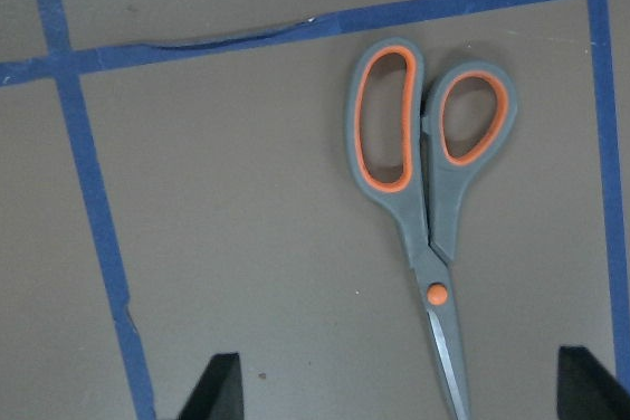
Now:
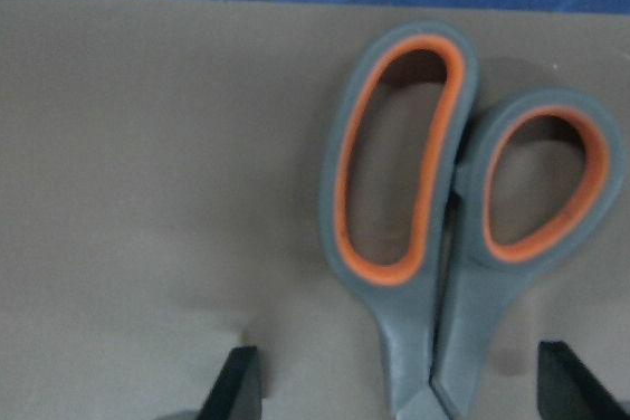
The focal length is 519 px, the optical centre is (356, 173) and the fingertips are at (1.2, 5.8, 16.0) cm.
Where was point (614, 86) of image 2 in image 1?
[505, 51]
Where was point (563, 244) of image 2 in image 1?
[490, 149]
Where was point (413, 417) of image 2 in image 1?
[423, 266]
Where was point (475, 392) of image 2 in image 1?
[456, 244]
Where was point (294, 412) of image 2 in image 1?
[353, 279]
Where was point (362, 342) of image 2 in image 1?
[385, 230]
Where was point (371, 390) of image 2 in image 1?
[396, 259]
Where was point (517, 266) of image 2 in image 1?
[466, 167]
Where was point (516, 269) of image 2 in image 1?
[466, 169]
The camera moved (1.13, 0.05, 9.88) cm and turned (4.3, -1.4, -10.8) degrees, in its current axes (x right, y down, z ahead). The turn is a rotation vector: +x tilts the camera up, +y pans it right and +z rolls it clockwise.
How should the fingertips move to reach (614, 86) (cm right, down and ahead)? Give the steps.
In image 1: (505, 51)
Lens distortion: small
Without the rotation = (505, 51) rotated by (-4.3, 1.4, 10.8) degrees = (533, 121)
Parallax in x = 533 - 614 = -81 px
Pixels from centre = 533 - 356 = 177 px
Depth = (focal length * move right - pixels from centre * move ahead) / parallax = (519 * 1.13 - 177 * 9.88) / (-81) = (586.47 - 1748.76) / (-81) = -1162.29 / (-81) = 14.3 cm
Right of the camera = (x - centre x) * depth / focal length = (614 - 356) * 14.3 / 519 = 7.1 cm
Down from the camera = (y - centre y) * depth / focal length = (86 - 173) * 14.3 / 519 = -2.4 cm
Offset = (right, down, depth) - fingertips = (7.1, -2.4, 14.3) - (1.2, 5.8, 16.0) = (5.9, -8.2, -1.7) cm
Between the fingers? no
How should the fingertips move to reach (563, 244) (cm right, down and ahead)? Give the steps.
In image 1: (490, 149)
Lens distortion: small
Without the rotation = (490, 149) rotated by (-4.3, 1.4, 10.8) degrees = (502, 215)
Parallax in x = 502 - 563 = -61 px
Pixels from centre = 502 - 356 = 146 px
Depth = (focal length * move right - pixels from centre * move ahead) / parallax = (519 * 1.13 - 146 * 9.88) / (-61) = (586.47 - 1442.48) / (-61) = -856.01 / (-61) = 14.0 cm
Right of the camera = (x - centre x) * depth / focal length = (563 - 356) * 14.0 / 519 = 5.6 cm
Down from the camera = (y - centre y) * depth / focal length = (244 - 173) * 14.0 / 519 = 1.9 cm
Offset = (right, down, depth) - fingertips = (5.6, 1.9, 14.0) - (1.2, 5.8, 16.0) = (4.4, -3.9, -2.0) cm
Between the fingers? no
